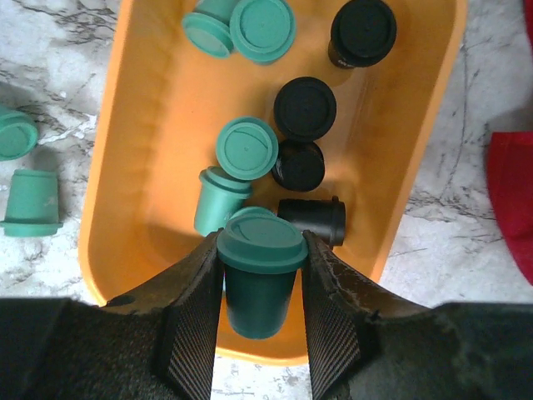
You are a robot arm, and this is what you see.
Which is it in the photo: is the red cloth at [510, 168] up or down from the orange basket at [171, 97]?
Options: up | down
down
Taking the orange basket at [171, 97] as the fixed target, in which direction, right or left, must the red cloth at [510, 168] travel within the frame?
Options: left | right
left
